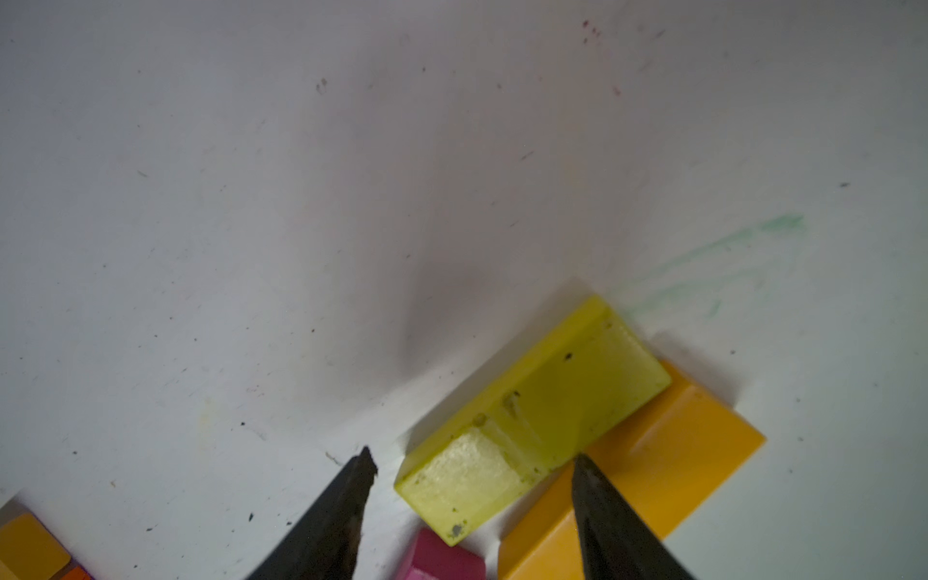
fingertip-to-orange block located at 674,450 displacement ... Right 2.4 inches, up 0.3 inches and forward 0.1 inches
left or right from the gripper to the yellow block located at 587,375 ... Right
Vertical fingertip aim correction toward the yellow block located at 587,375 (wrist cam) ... Up
